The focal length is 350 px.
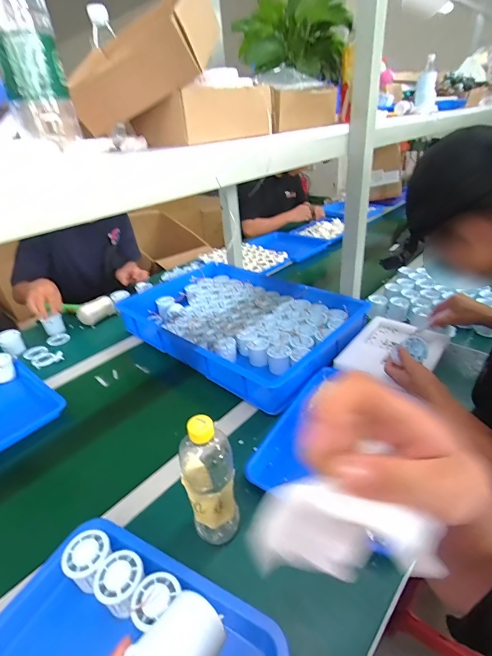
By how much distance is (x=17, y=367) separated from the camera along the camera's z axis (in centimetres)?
89.0

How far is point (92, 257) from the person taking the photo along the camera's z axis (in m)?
1.374

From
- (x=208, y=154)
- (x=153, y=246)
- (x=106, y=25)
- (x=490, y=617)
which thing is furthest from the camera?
(x=153, y=246)

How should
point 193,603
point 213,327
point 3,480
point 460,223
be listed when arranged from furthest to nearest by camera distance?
point 3,480
point 213,327
point 460,223
point 193,603

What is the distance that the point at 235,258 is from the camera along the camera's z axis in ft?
3.899

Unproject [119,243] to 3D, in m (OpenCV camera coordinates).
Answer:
(-0.533, -0.354, 1.455)

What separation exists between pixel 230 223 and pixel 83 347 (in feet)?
2.048

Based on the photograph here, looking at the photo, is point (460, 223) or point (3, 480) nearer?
point (460, 223)

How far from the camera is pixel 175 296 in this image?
3.704 feet

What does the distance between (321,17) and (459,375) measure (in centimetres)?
83.1

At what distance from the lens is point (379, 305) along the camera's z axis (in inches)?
40.40

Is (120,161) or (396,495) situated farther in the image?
(120,161)

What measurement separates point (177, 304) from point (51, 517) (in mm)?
769

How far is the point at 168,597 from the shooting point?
406 millimetres

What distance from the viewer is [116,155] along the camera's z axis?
582mm

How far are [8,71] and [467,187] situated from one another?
24.92 inches

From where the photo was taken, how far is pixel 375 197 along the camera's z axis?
2.287 m

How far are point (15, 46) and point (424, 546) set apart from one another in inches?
20.90

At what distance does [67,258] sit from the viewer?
4.262 feet

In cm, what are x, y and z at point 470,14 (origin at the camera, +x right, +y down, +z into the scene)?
(95.8, -133.8, 147.8)

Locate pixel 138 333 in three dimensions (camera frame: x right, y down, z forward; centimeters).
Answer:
(-30.8, 1.7, 98.9)

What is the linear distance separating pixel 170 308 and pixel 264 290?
29.8cm

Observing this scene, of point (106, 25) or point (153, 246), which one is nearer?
point (106, 25)
